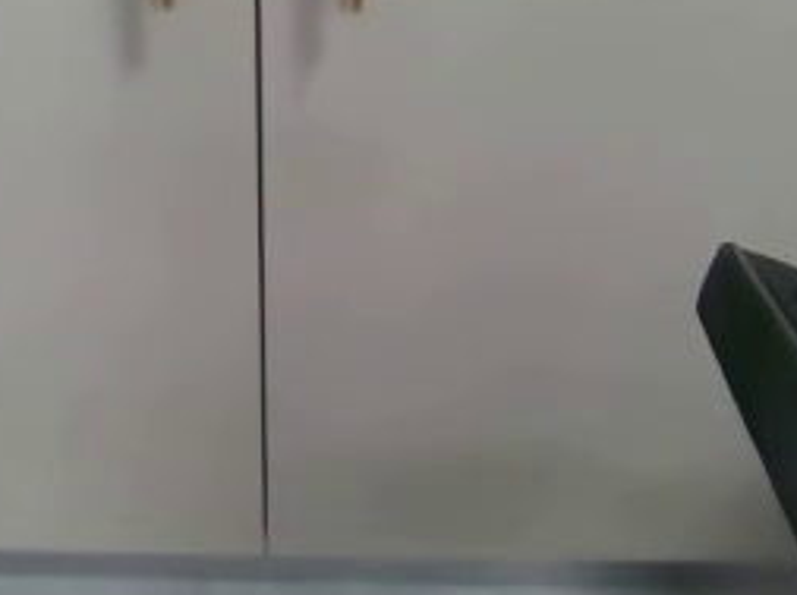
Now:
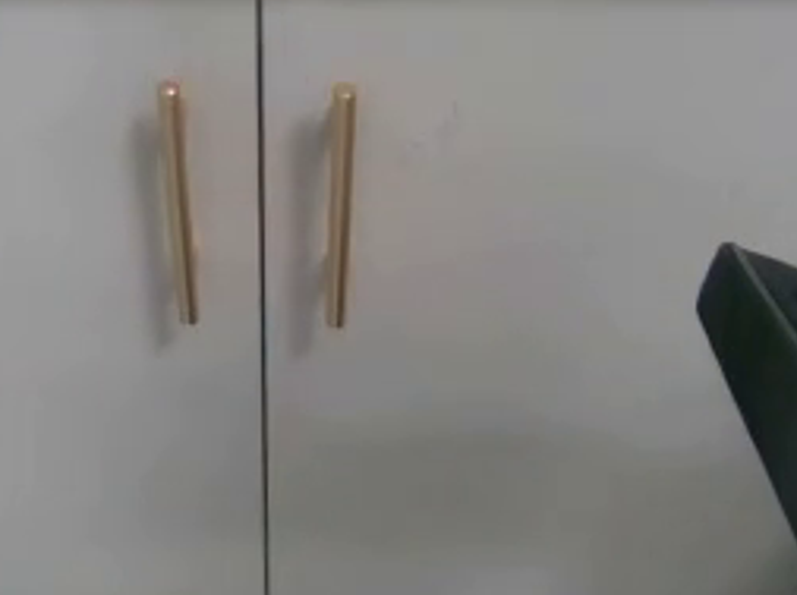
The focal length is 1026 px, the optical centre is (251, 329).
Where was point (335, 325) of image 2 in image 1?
[352, 11]
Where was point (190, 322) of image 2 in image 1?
[167, 10]
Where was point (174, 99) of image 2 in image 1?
out of view
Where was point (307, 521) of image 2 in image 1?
[314, 331]
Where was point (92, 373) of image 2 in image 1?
[48, 111]
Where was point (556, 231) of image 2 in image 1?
out of view
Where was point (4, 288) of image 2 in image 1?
out of view
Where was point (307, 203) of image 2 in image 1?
out of view
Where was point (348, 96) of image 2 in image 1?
out of view
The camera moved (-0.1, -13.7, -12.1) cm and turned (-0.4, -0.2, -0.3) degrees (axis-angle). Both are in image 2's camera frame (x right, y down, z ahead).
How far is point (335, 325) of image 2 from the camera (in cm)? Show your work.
In image 1: (352, 11)
Lens distortion: small
Without the rotation = (352, 11) rotated by (0.4, 0.2, 0.3) degrees = (358, 4)
Disparity in y = 4 − 325 = -321 px
Pixels from centre = 4 − 329 = -325 px
Depth = (focal length × move down − pixels from centre × move ahead) / disparity = (1026 × (-13.7) − (-325) × (-12.1)) / (-321) = (-14056.2 − 3932.5) / (-321) = -17988.7 / (-321) = 56.0 cm
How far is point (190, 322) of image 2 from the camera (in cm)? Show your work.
In image 1: (167, 10)
Lens distortion: small
Without the rotation = (167, 10) rotated by (0.4, 0.2, 0.3) degrees = (172, 2)
Disparity in y = 2 − 322 = -320 px
Pixels from centre = 2 − 329 = -327 px
Depth = (focal length × move down − pixels from centre × move ahead) / disparity = (1026 × (-13.7) − (-327) × (-12.1)) / (-320) = (-14056.2 − 3956.7) / (-320) = -18012.9 / (-320) = 56.3 cm
